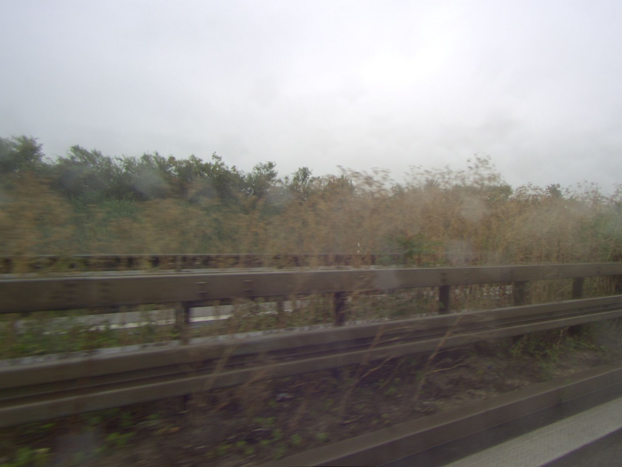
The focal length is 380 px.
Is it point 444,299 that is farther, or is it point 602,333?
point 602,333

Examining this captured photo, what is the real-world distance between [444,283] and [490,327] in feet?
2.13

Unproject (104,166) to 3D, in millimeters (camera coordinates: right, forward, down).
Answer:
(-13561, 26226, -4225)

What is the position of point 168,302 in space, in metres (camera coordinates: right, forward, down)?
(-0.97, 2.69, 0.45)

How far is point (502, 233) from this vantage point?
15.0ft

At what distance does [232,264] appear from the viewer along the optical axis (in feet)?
11.3

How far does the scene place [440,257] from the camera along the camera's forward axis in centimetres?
407

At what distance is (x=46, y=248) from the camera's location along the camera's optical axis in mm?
2738

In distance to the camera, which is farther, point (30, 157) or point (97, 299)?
point (30, 157)

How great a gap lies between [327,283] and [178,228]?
1253mm

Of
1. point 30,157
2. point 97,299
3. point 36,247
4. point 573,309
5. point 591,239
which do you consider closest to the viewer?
point 97,299

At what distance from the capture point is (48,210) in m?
2.66

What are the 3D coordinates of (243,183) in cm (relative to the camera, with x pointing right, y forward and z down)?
(-533, 3130, -389)

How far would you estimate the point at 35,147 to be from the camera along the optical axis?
82.8 ft

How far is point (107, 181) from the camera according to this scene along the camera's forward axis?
26.1m

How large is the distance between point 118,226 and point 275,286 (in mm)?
1398

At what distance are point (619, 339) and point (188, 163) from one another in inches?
1044

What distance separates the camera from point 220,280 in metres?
2.81

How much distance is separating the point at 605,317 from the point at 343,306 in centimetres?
478

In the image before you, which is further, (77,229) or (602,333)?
(602,333)

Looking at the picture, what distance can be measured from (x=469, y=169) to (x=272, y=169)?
2733 cm

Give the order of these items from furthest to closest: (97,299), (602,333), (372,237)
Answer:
(602,333)
(372,237)
(97,299)

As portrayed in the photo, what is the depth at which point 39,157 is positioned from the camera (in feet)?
85.2
